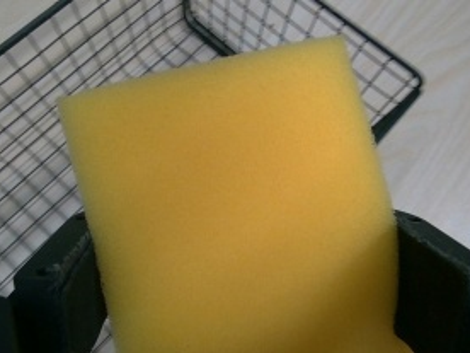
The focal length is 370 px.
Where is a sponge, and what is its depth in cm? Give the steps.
Pixel: (232, 231)
Opposite edges: (103, 288), (393, 219)
Apparent size = sqrt((393 - 103)^2 + (288 - 219)^2) = 298 px
Real size: about 6.7 cm
Distance = focal length * real size / apparent size = 370 * 6.7 / 298 = 8.3 cm
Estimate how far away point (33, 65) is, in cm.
24.3
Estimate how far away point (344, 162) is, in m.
0.081
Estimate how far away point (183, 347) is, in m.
0.077
